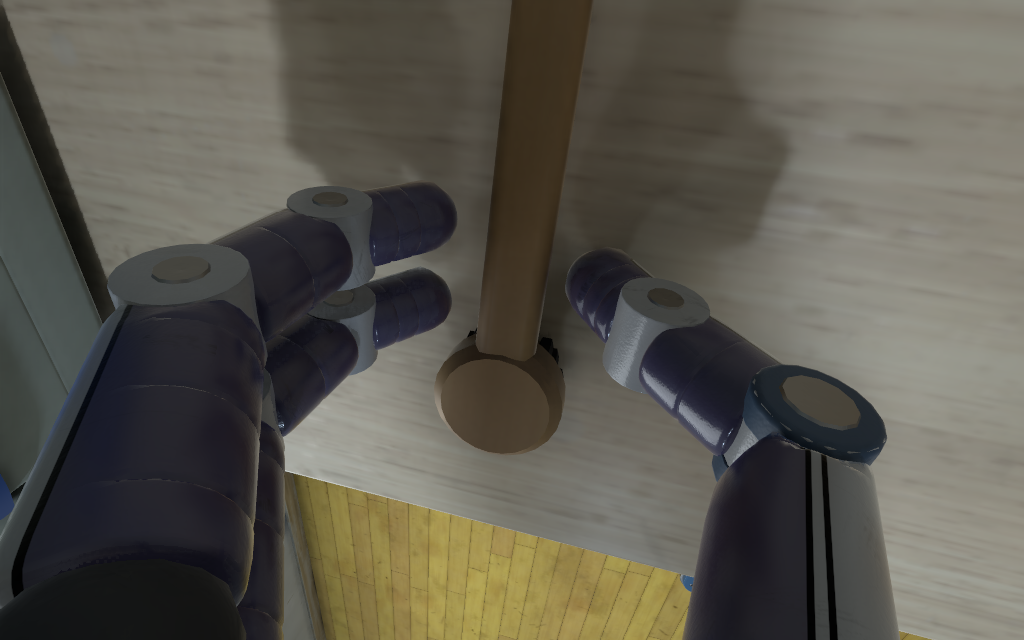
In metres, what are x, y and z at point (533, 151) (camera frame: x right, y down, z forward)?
(0.005, -0.036, 0.108)

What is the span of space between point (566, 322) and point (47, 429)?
17.3 centimetres

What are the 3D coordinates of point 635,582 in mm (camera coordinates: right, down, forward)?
(364, 773, 1497)

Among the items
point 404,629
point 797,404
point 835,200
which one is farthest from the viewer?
point 404,629

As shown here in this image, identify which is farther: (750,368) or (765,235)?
(765,235)

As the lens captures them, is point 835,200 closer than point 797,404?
No

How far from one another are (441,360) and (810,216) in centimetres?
11.1

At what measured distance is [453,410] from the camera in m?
0.139

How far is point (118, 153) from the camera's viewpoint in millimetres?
152

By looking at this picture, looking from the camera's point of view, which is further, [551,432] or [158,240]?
[158,240]

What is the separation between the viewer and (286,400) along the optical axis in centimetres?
9.2

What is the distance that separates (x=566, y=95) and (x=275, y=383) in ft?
0.259

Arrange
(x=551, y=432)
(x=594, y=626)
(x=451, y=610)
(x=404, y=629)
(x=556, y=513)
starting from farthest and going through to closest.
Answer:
(x=404, y=629), (x=451, y=610), (x=594, y=626), (x=556, y=513), (x=551, y=432)

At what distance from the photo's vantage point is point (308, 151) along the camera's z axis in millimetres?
138

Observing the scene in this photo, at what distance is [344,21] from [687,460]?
15.8cm

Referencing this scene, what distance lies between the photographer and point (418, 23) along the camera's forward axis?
4.57 inches

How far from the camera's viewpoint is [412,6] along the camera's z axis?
0.115 metres

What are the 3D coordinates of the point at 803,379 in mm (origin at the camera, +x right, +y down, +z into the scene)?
(49, 10, 85)

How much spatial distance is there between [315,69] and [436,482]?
0.481 feet

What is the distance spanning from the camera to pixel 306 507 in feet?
5.486

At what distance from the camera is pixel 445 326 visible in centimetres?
15.9

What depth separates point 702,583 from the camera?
0.204 feet

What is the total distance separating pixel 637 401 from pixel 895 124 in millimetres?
93
